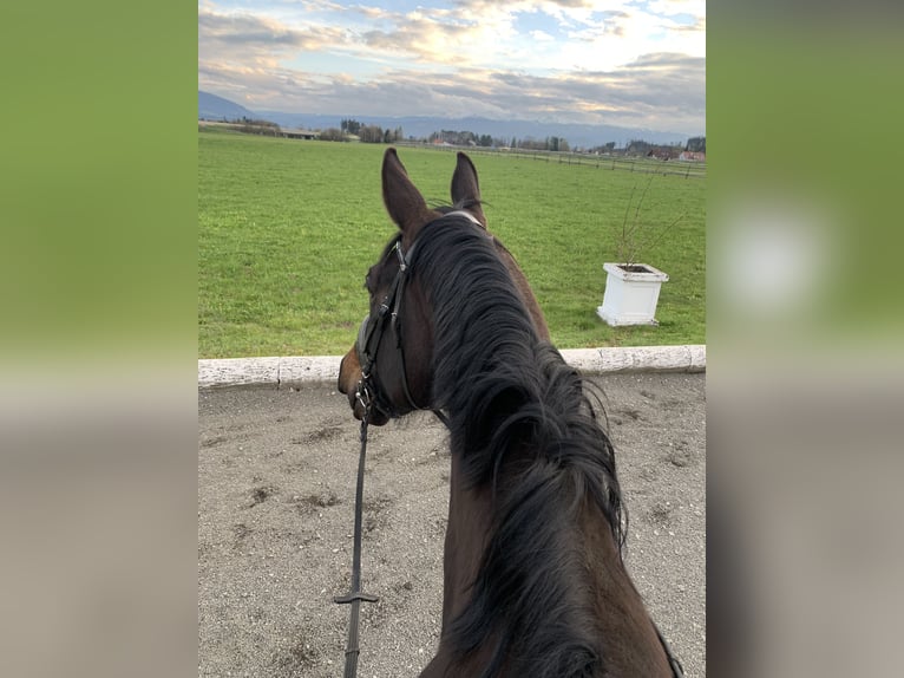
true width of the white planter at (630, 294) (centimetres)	52
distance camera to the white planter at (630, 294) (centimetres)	472
